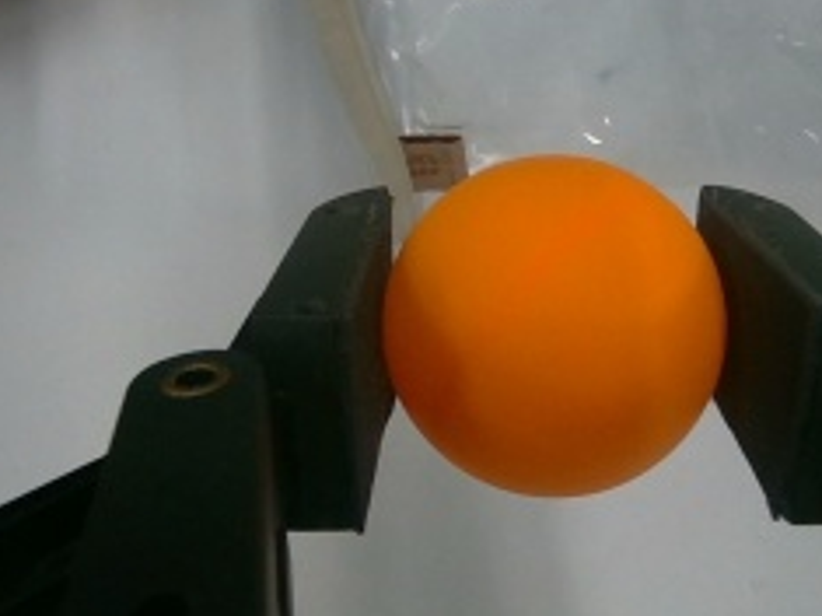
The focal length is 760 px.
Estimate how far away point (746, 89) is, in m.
0.269
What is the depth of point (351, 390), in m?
0.079
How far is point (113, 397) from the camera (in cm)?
26.1
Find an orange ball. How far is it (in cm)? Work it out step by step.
Location: (550, 292)
Edges: (434, 205), (674, 445)
Apparent span = √((674 − 434)² + (445 − 205)²) = 339 px
Real span ≈ 4.2 cm
Depth = focal length × real span ÷ apparent span = 760 × 4.2 ÷ 339 = 9.4 cm
